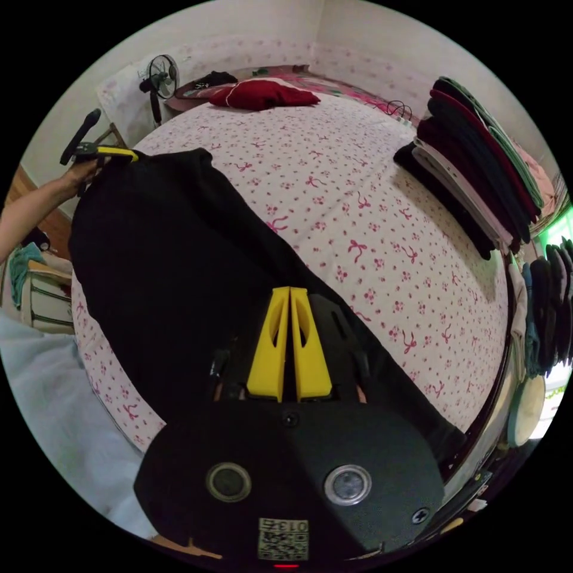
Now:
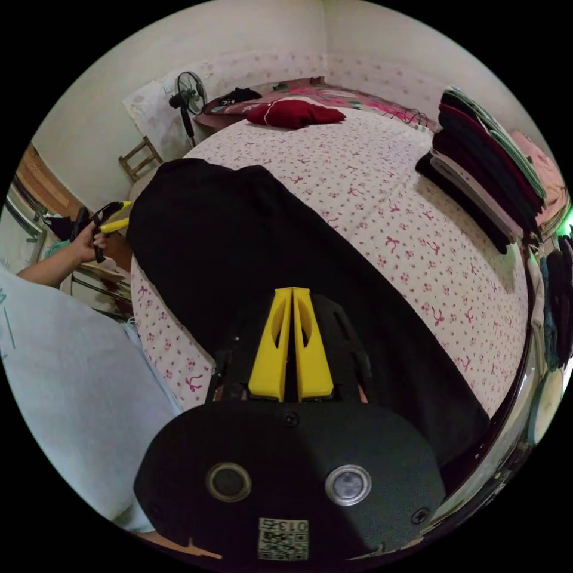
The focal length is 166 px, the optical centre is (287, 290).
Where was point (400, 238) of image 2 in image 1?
[368, 242]
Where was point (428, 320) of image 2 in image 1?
[396, 347]
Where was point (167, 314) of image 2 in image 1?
[99, 334]
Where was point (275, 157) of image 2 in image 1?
[226, 142]
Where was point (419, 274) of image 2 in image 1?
[390, 289]
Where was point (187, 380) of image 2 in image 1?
[125, 407]
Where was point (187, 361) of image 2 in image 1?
[120, 388]
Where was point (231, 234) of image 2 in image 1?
[154, 241]
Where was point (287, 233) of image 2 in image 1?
[216, 239]
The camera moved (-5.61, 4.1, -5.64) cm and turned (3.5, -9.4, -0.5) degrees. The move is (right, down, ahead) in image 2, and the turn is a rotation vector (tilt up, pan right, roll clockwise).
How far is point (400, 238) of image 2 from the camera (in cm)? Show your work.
Match in image 1: (368, 242)
Lens distortion: too large to triangulate
Estimated depth ≈ 26.8 cm
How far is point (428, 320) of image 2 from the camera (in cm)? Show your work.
Match in image 1: (396, 347)
Lens distortion: too large to triangulate
Estimated depth ≈ 21.8 cm
